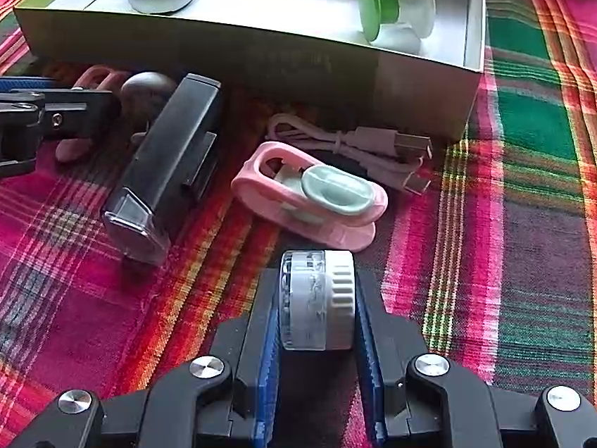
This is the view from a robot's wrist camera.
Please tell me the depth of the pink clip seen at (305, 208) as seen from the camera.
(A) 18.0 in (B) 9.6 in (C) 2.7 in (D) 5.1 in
D
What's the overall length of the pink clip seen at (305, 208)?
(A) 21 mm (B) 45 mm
B
